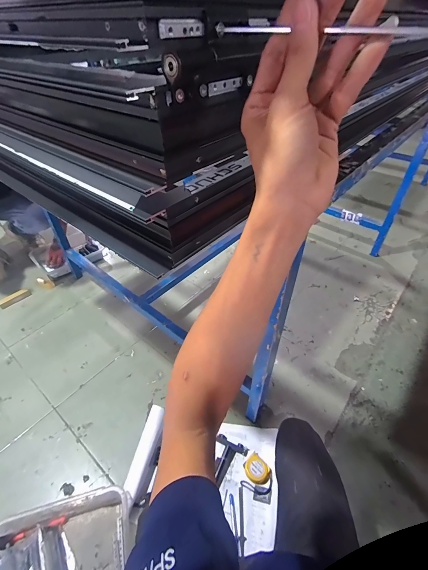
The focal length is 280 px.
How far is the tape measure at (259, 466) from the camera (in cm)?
83.9
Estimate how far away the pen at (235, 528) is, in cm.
76.7
